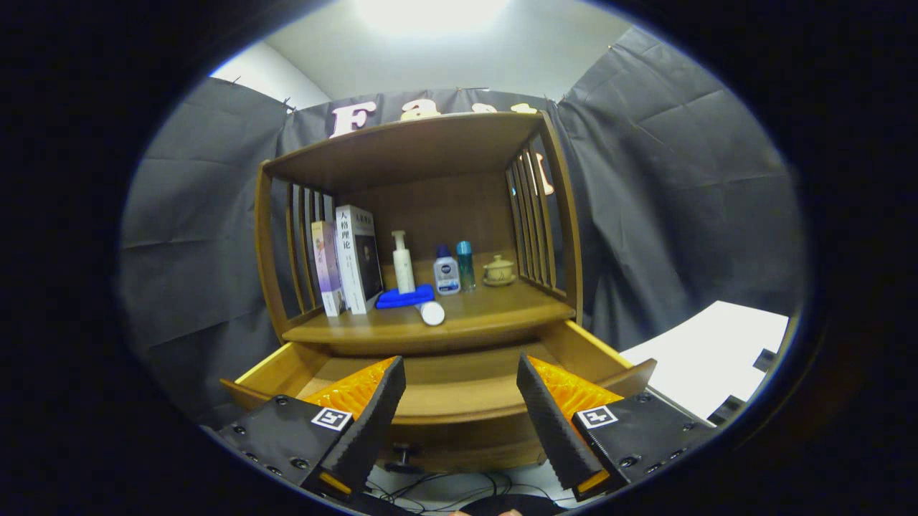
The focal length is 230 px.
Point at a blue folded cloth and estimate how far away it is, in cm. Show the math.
Position in the image: (405, 296)
Edges: (376, 301), (434, 292)
Size in the image = sqrt((434 - 376)^2 + (301 - 292)^2) = 59 px
True size ≈ 13.4 cm
Distance from the camera = focal length * true size / size in the image = 230 * 13.4 / 59 = 52.2 cm
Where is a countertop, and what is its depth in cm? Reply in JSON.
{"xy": [495, 315], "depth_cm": 38.7}
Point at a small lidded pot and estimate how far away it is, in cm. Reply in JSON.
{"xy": [498, 271], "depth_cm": 58.4}
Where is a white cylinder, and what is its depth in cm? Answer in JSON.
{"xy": [432, 313], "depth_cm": 35.9}
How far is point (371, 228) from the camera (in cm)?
58.7
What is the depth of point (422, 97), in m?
1.023
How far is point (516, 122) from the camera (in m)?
0.340
